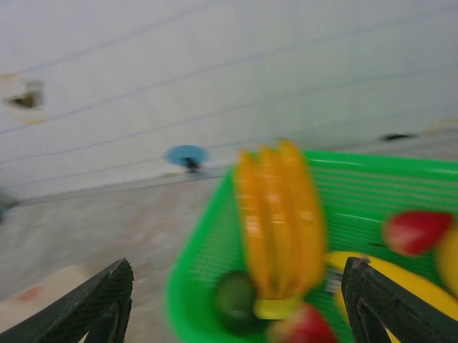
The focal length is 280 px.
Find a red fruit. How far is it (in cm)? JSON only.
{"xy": [412, 232], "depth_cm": 30.5}
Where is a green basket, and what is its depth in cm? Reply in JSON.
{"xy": [363, 189], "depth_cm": 36.1}
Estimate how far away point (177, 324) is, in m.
0.288
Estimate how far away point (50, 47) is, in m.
0.426
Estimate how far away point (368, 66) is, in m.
0.397
